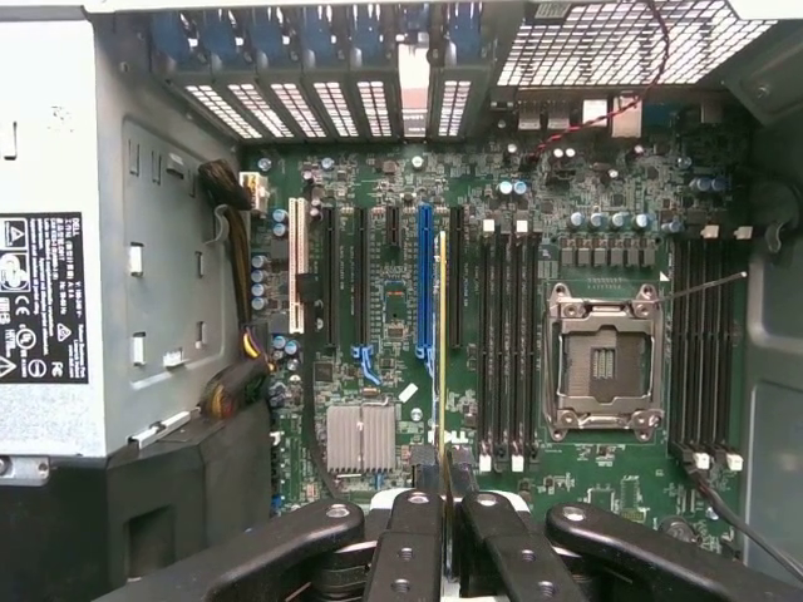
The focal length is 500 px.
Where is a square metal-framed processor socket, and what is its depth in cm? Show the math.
Location: (604, 344)
Edges: (603, 300), (603, 429)
Apparent span = 429 - 300 = 129 px
Actual span ~ 8.3 cm
Distance from the camera = focal length * actual span / apparent span = 500 * 8.3 / 129 = 32.2 cm
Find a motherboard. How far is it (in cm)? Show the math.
Location: (528, 310)
Edges: (271, 332), (742, 332)
Apparent span = 742 - 271 = 471 px
Actual span ~ 30.4 cm
Distance from the camera = focal length * actual span / apparent span = 500 * 30.4 / 471 = 32.3 cm
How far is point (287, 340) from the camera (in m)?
0.323
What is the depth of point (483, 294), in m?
0.320
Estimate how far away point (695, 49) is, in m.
0.233
